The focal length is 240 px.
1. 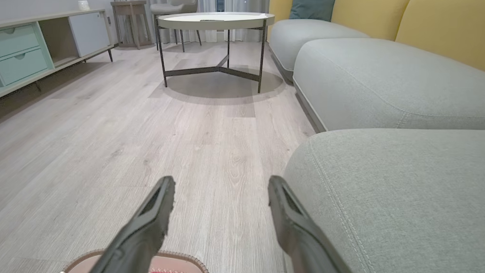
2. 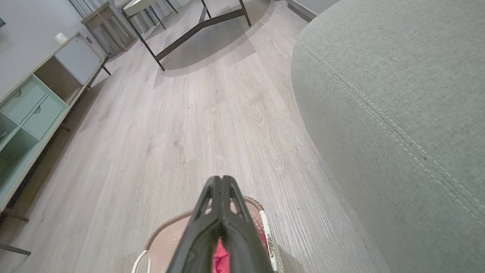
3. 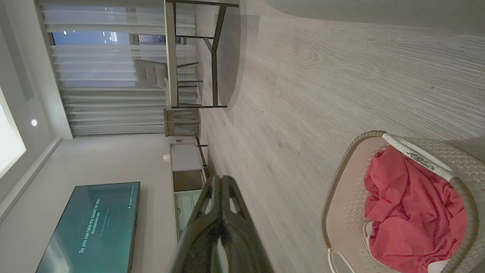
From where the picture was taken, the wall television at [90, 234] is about 219.2 cm away.
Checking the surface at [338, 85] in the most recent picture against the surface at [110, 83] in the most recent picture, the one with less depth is the surface at [338, 85] in the most recent picture.
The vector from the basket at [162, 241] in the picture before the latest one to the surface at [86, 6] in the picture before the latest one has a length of 415.5 cm.
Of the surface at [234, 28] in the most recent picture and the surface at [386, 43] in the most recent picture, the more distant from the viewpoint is the surface at [234, 28] in the most recent picture.
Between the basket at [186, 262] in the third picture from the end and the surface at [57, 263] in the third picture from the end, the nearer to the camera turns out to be the basket at [186, 262] in the third picture from the end.
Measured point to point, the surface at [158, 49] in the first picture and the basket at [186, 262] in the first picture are 318.1 cm apart.
